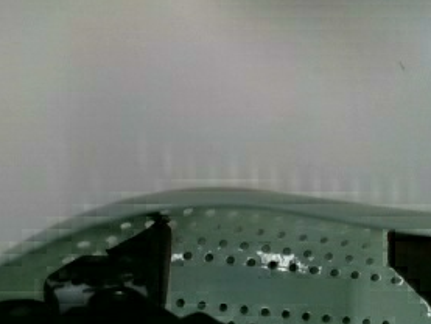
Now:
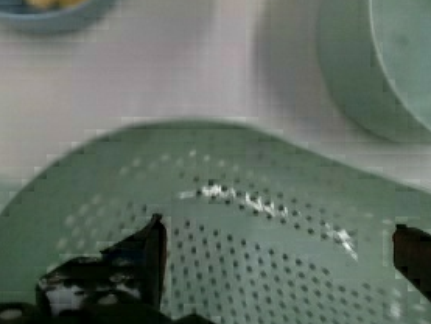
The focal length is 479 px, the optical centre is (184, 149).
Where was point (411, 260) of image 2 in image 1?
on the gripper
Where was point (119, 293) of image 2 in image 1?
on the gripper
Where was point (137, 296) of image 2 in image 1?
on the gripper
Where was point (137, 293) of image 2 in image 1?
on the gripper
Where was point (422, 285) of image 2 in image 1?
on the gripper
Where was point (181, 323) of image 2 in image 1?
on the gripper
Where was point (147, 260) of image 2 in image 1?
on the gripper
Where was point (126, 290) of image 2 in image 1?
on the gripper
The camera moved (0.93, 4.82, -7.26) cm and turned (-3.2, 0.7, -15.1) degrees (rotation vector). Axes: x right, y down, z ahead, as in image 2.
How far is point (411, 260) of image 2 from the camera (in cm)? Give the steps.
In image 1: it moves with the camera, so can't triangulate
Depth: about 15.7 cm
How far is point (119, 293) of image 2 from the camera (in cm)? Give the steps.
In image 1: it moves with the camera, so can't triangulate
Depth: about 10.3 cm
